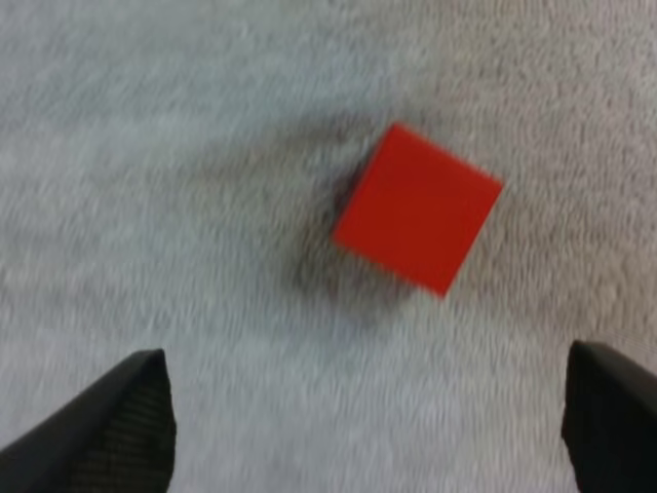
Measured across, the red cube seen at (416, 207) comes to 4.0 centimetres.
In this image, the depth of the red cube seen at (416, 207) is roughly 19.0 centimetres.
